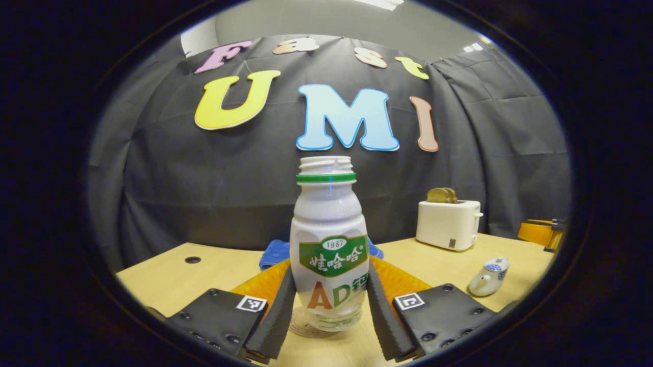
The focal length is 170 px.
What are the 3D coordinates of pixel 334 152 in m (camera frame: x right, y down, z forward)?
(0.029, -0.130, 0.524)

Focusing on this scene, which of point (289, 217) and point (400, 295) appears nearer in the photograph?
point (400, 295)

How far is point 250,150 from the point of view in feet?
1.60

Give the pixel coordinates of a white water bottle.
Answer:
(329, 244)

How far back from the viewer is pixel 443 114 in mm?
646

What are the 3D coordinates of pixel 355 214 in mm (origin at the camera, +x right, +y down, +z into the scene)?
(17, 19, 95)

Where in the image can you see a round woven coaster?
(306, 326)

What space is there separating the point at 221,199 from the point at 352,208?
0.53 m

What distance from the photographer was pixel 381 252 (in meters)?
0.45

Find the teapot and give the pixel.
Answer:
(488,278)

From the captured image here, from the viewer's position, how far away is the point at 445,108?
65.1cm

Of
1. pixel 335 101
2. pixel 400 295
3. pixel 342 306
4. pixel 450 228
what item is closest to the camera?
pixel 400 295

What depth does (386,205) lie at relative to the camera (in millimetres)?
550

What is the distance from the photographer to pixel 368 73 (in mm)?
566

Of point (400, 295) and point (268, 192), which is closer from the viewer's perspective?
point (400, 295)

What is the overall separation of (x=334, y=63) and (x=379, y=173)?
609 millimetres

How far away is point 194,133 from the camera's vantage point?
44.1 cm

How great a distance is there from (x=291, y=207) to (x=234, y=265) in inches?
11.03

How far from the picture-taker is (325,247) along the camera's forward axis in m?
0.08

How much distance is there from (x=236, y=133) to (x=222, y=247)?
0.47 meters
